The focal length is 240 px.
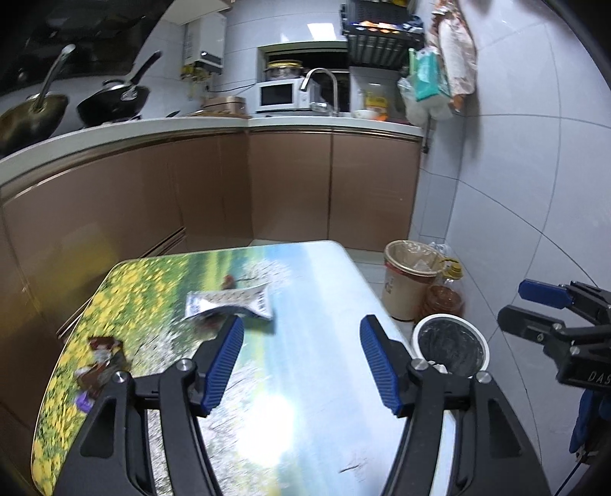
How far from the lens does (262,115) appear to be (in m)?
1.50

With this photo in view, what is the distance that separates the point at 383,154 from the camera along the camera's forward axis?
1.02 m

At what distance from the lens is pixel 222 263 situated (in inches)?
18.92

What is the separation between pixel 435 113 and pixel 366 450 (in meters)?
1.06

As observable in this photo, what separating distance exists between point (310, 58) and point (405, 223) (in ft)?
5.15

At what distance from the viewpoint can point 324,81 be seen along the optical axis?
1.46m

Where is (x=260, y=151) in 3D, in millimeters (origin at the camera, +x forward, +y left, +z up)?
(1141, 223, 561)

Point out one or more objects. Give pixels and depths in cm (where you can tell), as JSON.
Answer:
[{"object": "crumpled brown wrapper", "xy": [101, 364]}, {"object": "white wrapper", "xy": [229, 303], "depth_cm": 32.1}, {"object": "white bin", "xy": [450, 349], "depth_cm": 60.1}]

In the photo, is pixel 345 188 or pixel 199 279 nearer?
pixel 199 279

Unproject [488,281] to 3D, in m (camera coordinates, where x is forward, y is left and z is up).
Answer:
(0.589, -0.608, -0.079)

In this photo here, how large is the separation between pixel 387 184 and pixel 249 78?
1311 mm

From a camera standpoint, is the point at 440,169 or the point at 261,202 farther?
the point at 261,202

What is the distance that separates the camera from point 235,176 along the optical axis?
41.91 inches

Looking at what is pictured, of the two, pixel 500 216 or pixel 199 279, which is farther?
pixel 500 216

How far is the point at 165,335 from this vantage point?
0.30 m

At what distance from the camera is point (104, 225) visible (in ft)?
1.36

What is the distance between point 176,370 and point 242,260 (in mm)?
433

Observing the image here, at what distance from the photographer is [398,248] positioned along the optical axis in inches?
38.64
